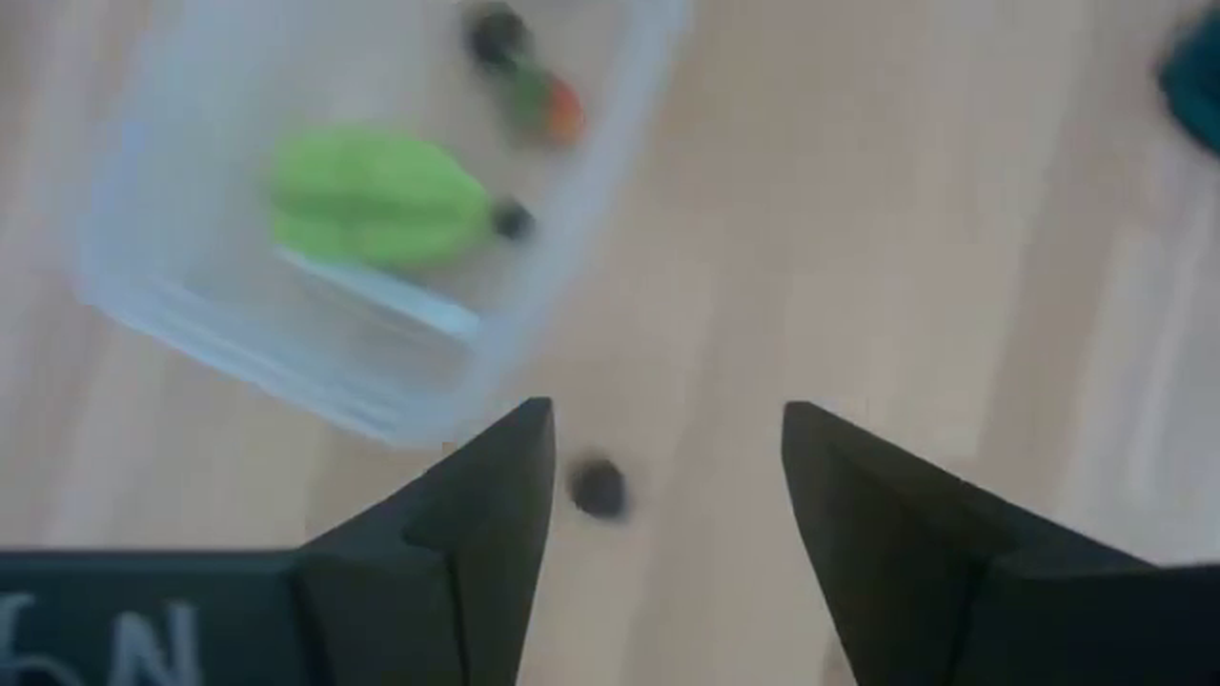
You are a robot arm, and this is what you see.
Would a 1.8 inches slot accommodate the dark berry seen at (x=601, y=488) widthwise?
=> Yep.
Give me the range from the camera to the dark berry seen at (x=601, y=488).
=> About 10.3 inches from the camera.
